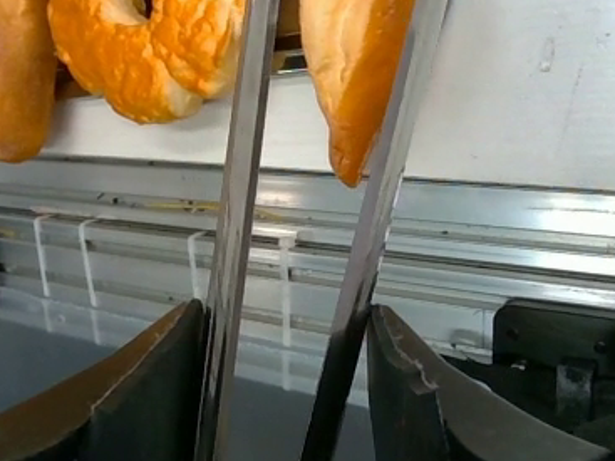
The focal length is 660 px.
Q1. Are the jaws located right of the baguette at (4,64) in this frame? (yes/no)
A1. yes

Q2. Will moving the gripper forward by 60 cm undershoot the baguette at the fingertips? (yes/no)
A2. no

